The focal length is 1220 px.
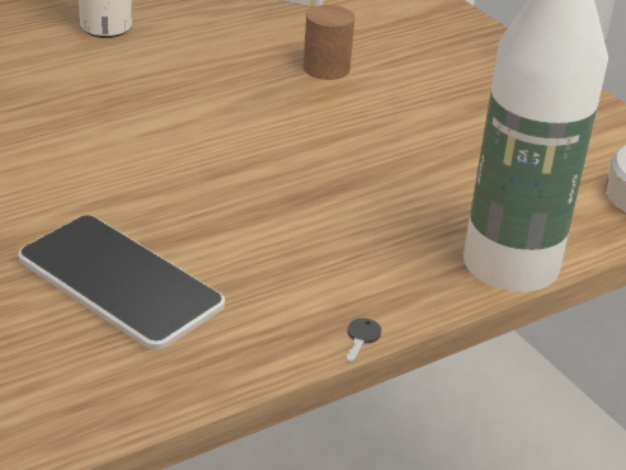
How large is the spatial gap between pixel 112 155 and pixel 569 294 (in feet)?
1.326

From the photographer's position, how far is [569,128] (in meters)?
0.856

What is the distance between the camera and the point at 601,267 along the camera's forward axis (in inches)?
38.22

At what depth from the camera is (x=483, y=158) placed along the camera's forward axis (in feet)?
2.969

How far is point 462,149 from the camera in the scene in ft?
3.615

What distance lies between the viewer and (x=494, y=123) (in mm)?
878

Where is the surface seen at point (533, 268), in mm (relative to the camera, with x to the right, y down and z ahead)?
(167, 25, 927)

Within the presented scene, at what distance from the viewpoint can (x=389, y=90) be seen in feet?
3.872

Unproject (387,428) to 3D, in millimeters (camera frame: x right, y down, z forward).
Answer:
(107, 276, 1745)

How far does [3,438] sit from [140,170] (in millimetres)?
324

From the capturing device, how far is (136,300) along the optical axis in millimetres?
889

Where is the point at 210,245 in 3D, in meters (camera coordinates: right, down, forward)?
(-0.081, 0.009, 0.962)

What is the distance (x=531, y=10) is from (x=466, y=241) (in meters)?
0.203

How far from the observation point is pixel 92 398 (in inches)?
32.14

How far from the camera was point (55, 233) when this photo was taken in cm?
94.9
